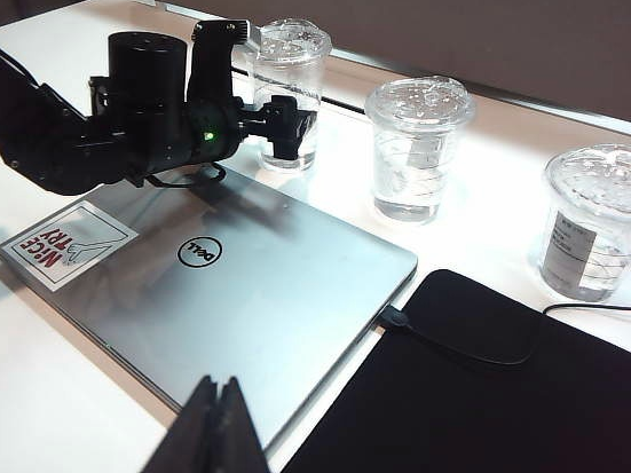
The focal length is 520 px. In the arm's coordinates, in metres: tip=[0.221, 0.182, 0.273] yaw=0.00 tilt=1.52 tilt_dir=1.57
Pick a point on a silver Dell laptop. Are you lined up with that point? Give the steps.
Silver Dell laptop: pixel (225, 278)
Spot straight below the gripper: below the image
Offset right in the image ≈ -0.039 m
Offset up in the image ≈ 0.269 m
Image right, in the arm's axes = (cos(yaw), sin(yaw)) = (cos(0.00), sin(0.00)) = (1.000, 0.000)
Image up, in the arm's axes = (-sin(yaw), cos(yaw)) = (0.000, 1.000)
Move = offset right × image right + offset up × image up = -0.039 × (1.000, 0.000) + 0.269 × (0.000, 1.000) = (-0.039, 0.269) m
Goal = tip + move = (0.221, 0.182) + (-0.039, 0.269) = (0.182, 0.451) m
Distance to move = √((-0.039)² + 0.269²) = 0.272 m
Lined up (within 0.02 m)? 0.272 ≥ 0.02, so no
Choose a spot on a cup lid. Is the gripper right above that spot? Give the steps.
Cup lid: pixel (433, 103)
Spot straight below the gripper: below the image
Offset right in the image ≈ 0.146 m
Offset up in the image ≈ 0.376 m
Image right, in the arm's axes = (cos(yaw), sin(yaw)) = (cos(0.00), sin(0.00)) = (1.000, 0.000)
Image up, in the arm's axes = (-sin(yaw), cos(yaw)) = (0.000, 1.000)
Move = offset right × image right + offset up × image up = 0.146 × (1.000, 0.000) + 0.376 × (0.000, 1.000) = (0.146, 0.376) m
Goal = tip + move = (0.221, 0.182) + (0.146, 0.376) = (0.367, 0.558) m
Distance to move = √(0.146² + 0.376²) = 0.403 m
Lined up (within 0.02 m)? 0.403 ≥ 0.02, so no
